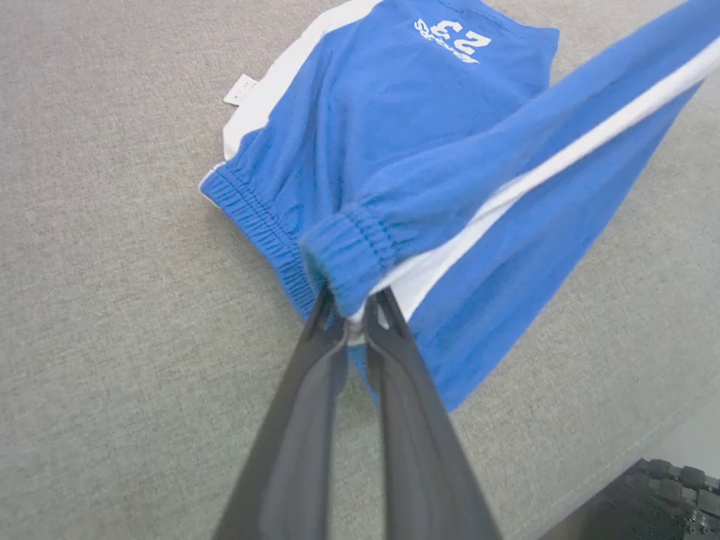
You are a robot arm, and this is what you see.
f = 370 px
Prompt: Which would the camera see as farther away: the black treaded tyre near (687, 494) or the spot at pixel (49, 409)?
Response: The black treaded tyre near (687, 494)

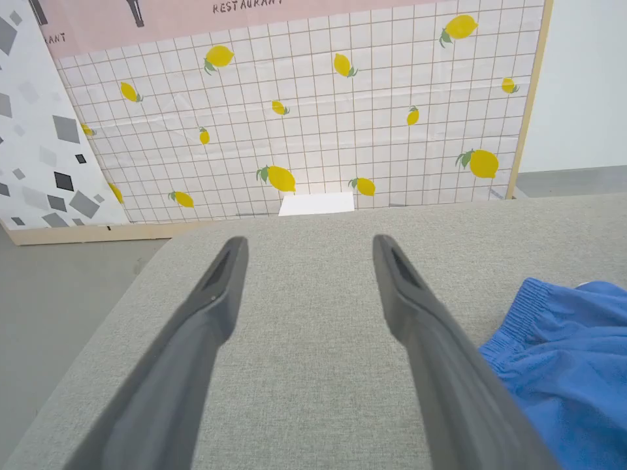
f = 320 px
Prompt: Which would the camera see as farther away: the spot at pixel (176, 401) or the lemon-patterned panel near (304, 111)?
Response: The lemon-patterned panel near (304, 111)

